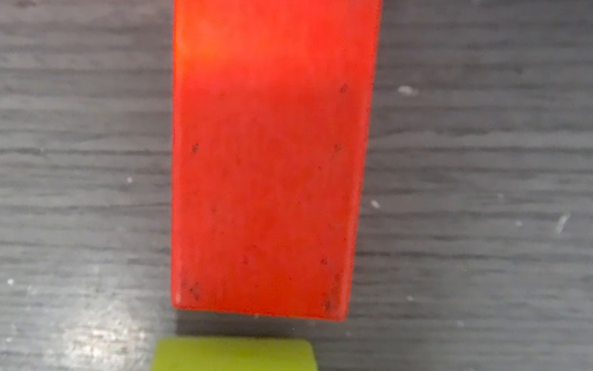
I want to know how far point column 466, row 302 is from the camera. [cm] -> ~8.9 centimeters
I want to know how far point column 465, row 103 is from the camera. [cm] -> ~8.2 centimeters
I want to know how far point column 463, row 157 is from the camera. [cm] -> ~8.4 centimeters
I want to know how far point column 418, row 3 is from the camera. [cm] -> ~7.9 centimeters
